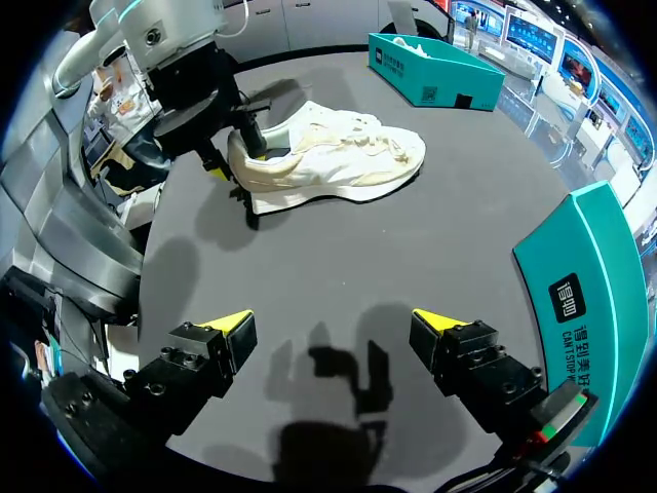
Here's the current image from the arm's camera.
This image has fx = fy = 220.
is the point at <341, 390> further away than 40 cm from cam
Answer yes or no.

no

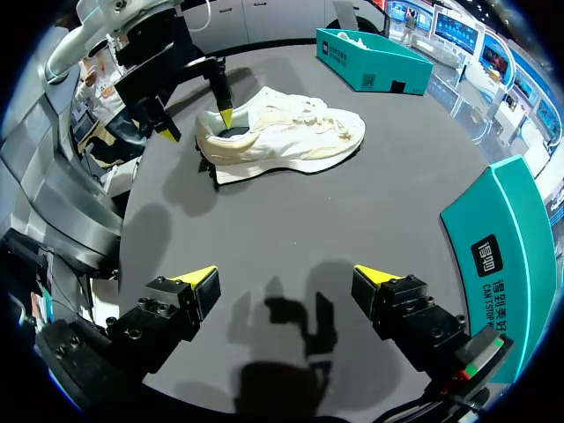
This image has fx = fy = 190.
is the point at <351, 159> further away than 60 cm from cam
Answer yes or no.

no

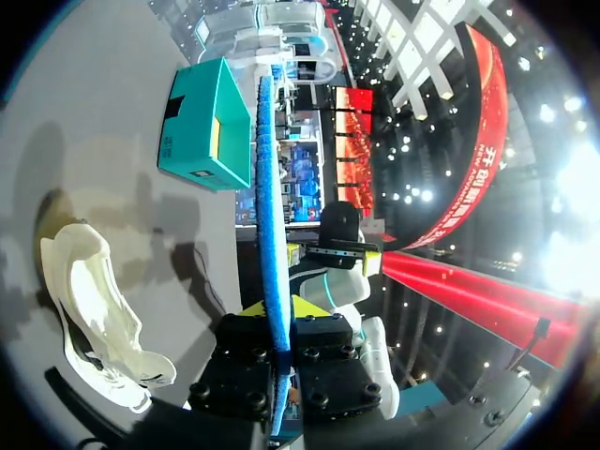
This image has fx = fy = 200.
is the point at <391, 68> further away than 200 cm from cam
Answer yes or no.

yes

